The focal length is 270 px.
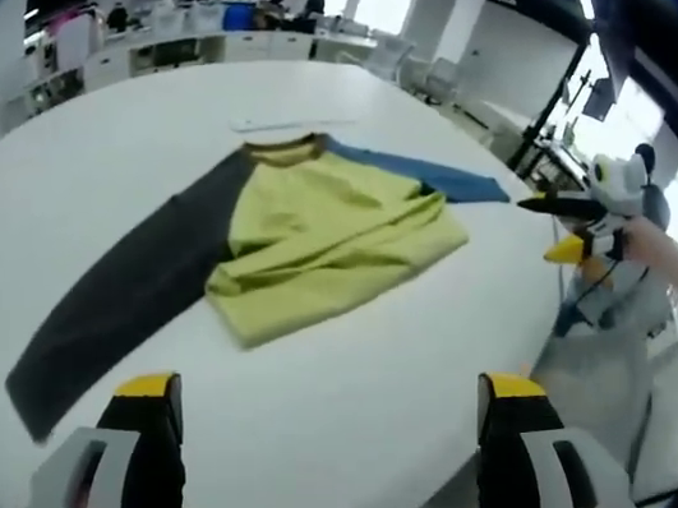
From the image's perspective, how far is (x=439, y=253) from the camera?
1.112ft

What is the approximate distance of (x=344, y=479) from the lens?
16.0cm

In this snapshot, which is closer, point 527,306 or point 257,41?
point 527,306

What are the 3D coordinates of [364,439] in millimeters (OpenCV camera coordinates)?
(23, 153, 186)

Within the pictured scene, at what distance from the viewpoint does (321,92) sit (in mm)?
660

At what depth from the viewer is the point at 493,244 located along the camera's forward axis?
16.08 inches

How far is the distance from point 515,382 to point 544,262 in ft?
1.582

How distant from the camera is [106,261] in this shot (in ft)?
0.697

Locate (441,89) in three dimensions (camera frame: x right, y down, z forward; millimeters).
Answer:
(1380, -2191, 2953)

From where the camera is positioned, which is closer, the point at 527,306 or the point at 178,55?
the point at 527,306

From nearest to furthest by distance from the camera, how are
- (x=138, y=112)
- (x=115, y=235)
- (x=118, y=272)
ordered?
(x=118, y=272) → (x=115, y=235) → (x=138, y=112)

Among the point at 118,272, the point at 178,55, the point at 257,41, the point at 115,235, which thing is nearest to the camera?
the point at 118,272

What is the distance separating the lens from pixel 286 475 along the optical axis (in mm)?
152

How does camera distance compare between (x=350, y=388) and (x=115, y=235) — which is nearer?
(x=350, y=388)

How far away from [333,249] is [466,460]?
260mm

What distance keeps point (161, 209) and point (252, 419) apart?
0.256 metres

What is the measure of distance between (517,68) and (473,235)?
15.905 feet

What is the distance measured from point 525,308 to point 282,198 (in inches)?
15.14

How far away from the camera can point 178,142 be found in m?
0.373

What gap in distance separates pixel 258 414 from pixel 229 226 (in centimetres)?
19.5

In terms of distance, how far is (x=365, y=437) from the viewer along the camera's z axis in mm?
187

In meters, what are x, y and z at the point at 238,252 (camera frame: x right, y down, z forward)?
(-0.099, -0.002, 0.254)

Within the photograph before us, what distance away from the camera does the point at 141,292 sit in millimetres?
206
